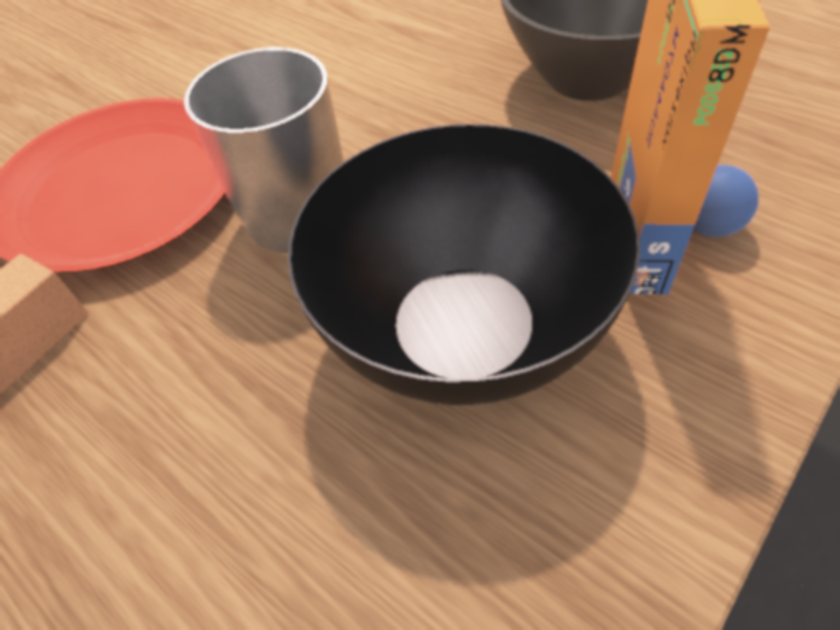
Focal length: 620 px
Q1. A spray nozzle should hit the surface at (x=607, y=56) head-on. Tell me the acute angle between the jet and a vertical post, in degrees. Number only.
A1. 69

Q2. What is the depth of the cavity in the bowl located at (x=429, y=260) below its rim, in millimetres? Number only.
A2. 69

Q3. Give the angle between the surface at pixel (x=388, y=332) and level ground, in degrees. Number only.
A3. 39

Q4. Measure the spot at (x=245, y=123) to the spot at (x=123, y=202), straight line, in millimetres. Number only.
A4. 108

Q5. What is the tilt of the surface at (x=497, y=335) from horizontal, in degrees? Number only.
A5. 0

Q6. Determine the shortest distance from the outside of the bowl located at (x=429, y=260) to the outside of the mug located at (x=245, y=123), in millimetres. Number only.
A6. 22

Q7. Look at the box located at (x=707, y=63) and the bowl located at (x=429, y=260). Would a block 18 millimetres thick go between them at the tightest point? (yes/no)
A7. No.

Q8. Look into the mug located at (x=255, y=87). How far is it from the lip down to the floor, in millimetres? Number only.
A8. 86

